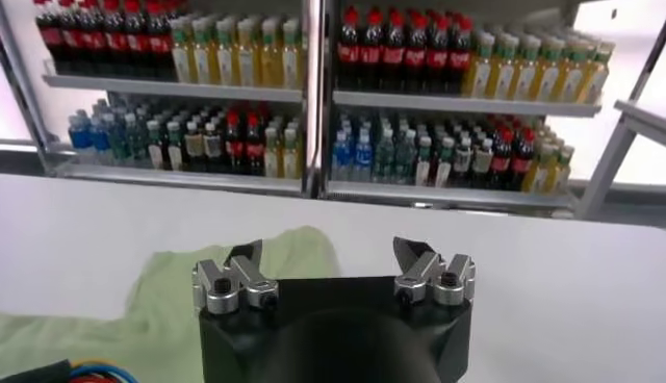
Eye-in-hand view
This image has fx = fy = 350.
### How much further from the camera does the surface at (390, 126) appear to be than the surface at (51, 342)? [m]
About 1.05 m

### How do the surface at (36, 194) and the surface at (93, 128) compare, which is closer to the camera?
The surface at (36, 194)

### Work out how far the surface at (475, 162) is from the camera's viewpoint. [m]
About 1.23 m

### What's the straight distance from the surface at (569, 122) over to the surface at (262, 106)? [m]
About 1.38 m

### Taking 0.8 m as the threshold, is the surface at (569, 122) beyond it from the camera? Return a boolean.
True

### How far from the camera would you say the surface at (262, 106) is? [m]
About 1.36 m

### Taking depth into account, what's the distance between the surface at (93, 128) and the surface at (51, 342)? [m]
About 1.26 m

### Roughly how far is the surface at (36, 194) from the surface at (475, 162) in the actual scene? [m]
About 1.19 m

